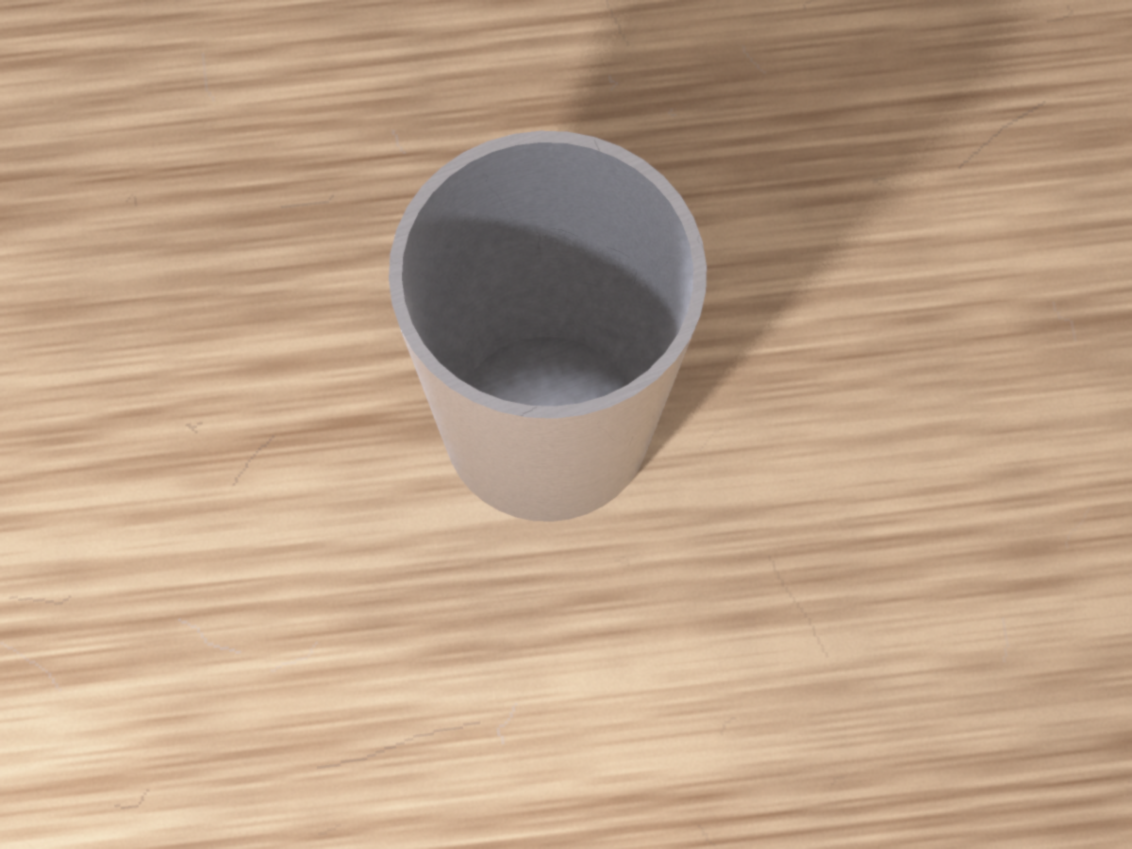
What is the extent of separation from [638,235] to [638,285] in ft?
0.064

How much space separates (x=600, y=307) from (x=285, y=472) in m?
0.088

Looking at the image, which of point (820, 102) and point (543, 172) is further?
point (820, 102)

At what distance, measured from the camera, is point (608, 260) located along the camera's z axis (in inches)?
41.62

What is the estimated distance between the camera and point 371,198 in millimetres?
1115

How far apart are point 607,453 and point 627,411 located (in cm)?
2.9

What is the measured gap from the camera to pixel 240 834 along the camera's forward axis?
1048 millimetres

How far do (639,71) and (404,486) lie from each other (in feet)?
0.425

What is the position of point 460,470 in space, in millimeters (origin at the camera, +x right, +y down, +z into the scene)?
(-26, 11, 1072)

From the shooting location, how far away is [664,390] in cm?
101.9

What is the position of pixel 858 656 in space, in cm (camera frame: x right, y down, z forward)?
(7.1, 5.6, 106.7)

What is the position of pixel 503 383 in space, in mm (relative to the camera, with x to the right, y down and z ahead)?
(-16, -10, 1090)

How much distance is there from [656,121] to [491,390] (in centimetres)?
8.7

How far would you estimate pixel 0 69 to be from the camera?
1129 mm

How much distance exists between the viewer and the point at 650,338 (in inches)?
41.81

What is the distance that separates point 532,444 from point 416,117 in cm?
14.0

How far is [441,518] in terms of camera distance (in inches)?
42.53

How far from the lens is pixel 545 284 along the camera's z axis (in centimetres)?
107.4

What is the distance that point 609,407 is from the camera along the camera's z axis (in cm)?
99.5

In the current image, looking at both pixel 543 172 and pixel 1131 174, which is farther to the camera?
pixel 1131 174
